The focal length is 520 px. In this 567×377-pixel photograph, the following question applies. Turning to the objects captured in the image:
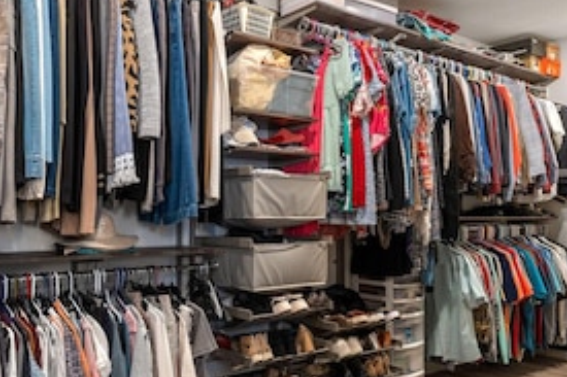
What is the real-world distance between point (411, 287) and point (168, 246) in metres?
1.64

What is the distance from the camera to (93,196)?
6.07 ft

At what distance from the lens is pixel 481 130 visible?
3658 mm

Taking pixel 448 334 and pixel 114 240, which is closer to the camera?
pixel 114 240

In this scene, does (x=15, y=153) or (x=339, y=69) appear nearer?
(x=15, y=153)

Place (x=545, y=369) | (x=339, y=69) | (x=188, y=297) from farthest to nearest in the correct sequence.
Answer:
(x=545, y=369) > (x=339, y=69) > (x=188, y=297)

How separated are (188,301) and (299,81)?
1.23 m

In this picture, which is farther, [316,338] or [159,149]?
[316,338]

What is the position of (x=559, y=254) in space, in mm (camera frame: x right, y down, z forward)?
(2060, 530, 4562)

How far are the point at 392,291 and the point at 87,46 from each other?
2313 millimetres

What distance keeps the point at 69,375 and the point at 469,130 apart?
2.77 meters

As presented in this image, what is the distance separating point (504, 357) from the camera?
3.88 metres

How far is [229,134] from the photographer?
2.47 metres

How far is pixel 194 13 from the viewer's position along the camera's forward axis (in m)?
2.26

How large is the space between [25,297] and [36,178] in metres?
0.53

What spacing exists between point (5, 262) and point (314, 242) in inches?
57.1

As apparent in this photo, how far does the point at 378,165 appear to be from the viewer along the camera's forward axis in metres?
3.05

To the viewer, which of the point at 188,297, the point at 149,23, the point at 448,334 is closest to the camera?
the point at 149,23

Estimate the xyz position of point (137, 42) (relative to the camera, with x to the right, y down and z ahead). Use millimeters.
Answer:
(-599, -584, 2038)

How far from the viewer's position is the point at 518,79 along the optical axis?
478 cm

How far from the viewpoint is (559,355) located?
15.9 feet

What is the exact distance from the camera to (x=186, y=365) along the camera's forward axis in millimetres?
2065

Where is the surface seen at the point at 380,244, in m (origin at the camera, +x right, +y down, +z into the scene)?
(0.54, 0.35, 3.33)
